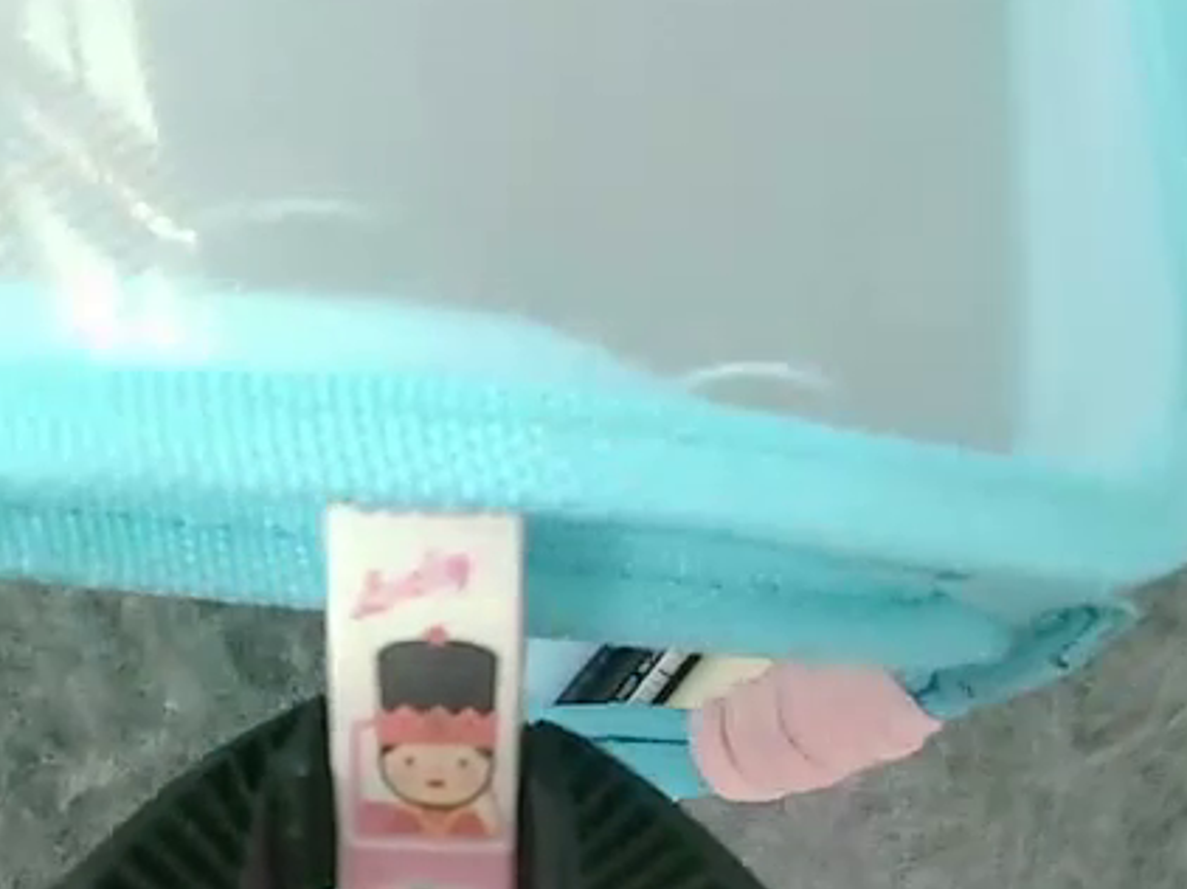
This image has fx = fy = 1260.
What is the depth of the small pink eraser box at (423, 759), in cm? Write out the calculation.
Physical size ≈ 1.7 cm
Opposite edges: (330, 759), (516, 759)
Size in pixels = 516 - 330 = 186 px
Depth = focal length * physical size / size in pixels = 1260 * 1.7 / 186 = 11.5 cm
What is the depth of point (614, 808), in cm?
11.3
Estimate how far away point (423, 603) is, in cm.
10.6
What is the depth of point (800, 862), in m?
0.230
